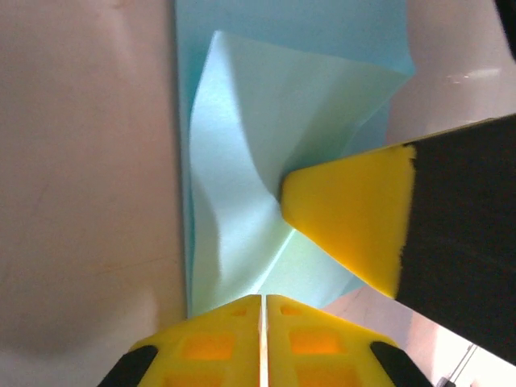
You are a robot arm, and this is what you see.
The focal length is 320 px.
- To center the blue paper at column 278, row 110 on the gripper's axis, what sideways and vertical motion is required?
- You'd move 4 mm right and 54 mm up.
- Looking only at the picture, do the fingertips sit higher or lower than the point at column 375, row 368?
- In the picture, the fingertips appear higher than the point at column 375, row 368.
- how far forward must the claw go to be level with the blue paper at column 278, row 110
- Close to 20 mm.
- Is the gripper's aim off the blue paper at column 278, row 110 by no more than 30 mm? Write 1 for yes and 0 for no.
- 0
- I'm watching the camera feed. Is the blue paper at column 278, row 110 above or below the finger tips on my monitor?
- In the image, the blue paper at column 278, row 110 is above the finger tips.
